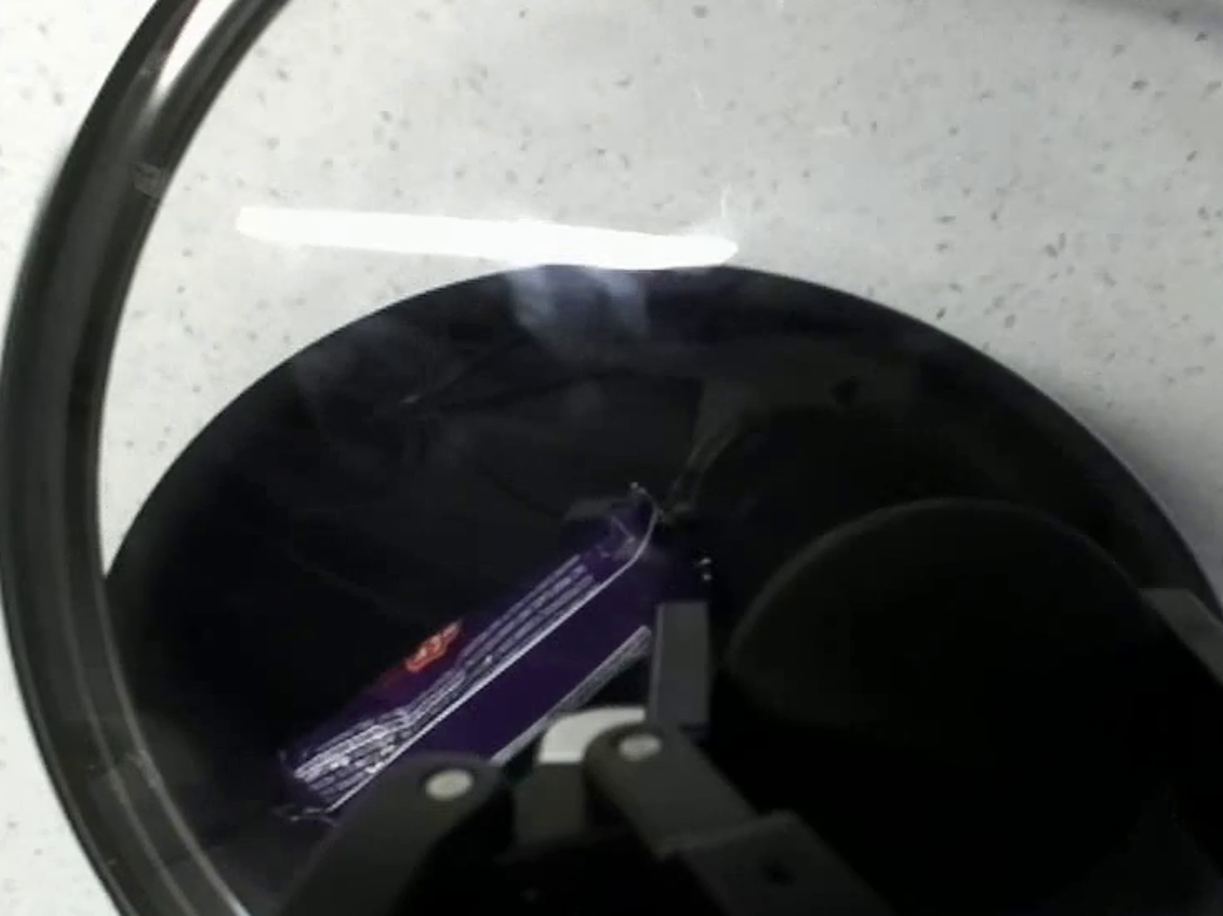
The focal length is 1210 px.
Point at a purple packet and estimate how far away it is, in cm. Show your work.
Pixel: (517, 661)
Opposite edges: (316, 813), (671, 546)
Apparent size = √((671 − 316)² + (813 − 546)²) = 444 px
True size ≈ 11.8 cm
Depth = focal length × true size / apparent size = 1210 × 11.8 / 444 = 32.2 cm
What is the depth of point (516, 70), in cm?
28.4
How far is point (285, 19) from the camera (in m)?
0.284
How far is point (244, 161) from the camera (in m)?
0.296
